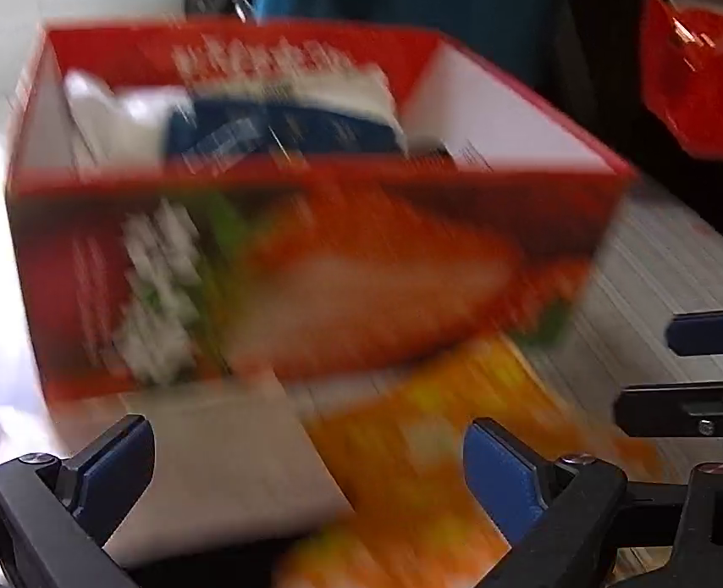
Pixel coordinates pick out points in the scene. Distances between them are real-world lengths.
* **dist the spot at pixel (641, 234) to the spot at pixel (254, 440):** 43.2 centimetres.
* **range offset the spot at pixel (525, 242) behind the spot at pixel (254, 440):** 5.5 centimetres.
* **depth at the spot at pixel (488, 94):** 42.5 centimetres.
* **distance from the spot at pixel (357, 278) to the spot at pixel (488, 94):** 21.0 centimetres.
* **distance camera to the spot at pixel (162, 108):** 35.4 centimetres.
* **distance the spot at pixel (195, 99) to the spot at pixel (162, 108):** 3.1 centimetres.
